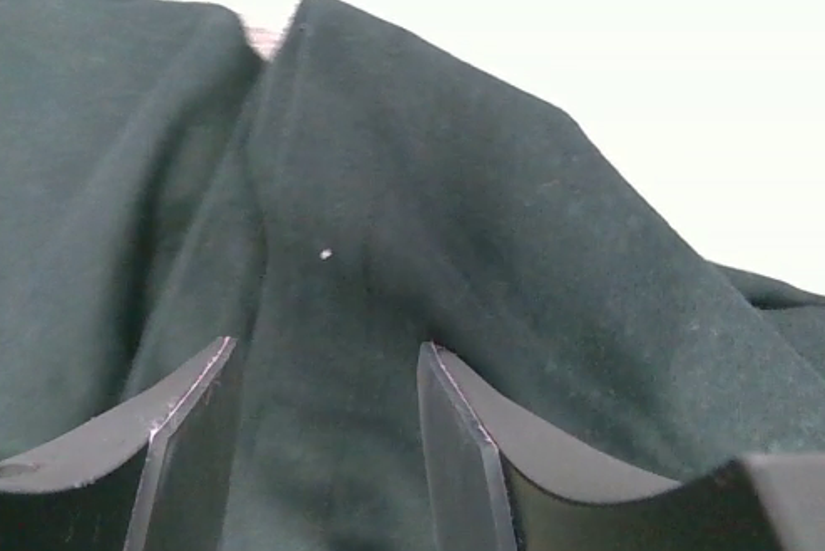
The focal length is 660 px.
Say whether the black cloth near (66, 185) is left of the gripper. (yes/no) yes
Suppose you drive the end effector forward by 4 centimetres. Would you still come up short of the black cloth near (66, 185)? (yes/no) yes
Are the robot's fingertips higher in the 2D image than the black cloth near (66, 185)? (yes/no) no
